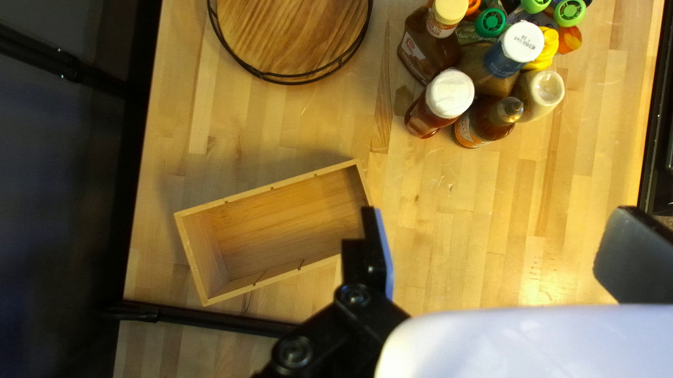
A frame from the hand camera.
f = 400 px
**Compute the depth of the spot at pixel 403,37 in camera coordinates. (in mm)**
564 millimeters.

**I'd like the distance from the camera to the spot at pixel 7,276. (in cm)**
57.4 centimeters.

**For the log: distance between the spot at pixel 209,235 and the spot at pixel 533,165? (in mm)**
497 millimeters.

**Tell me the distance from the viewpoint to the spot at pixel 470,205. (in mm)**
615 millimeters.

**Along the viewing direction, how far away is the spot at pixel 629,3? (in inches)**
24.2 inches.

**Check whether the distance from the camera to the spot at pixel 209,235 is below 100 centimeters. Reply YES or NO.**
YES.

